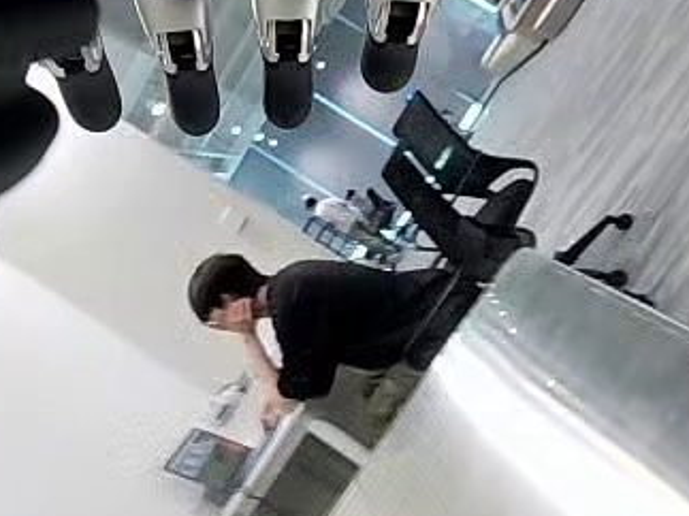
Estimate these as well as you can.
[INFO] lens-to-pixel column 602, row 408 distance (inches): 10.2
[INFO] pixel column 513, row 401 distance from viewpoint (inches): 13.2
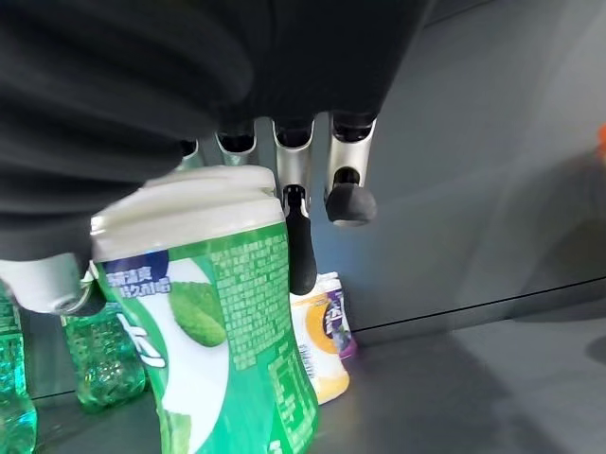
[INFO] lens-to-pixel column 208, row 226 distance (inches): 2.9
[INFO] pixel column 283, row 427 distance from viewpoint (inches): 3.6
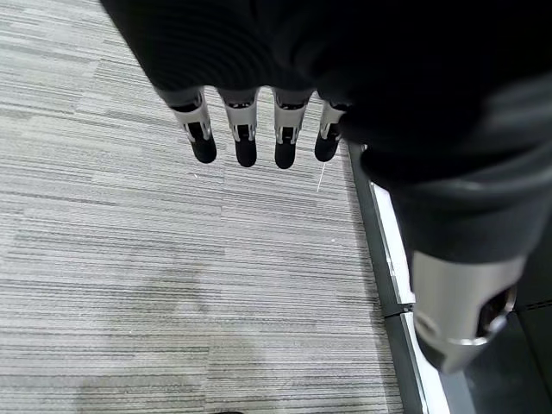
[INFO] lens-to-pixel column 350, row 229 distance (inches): 34.2
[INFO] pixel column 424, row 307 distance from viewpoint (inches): 3.1
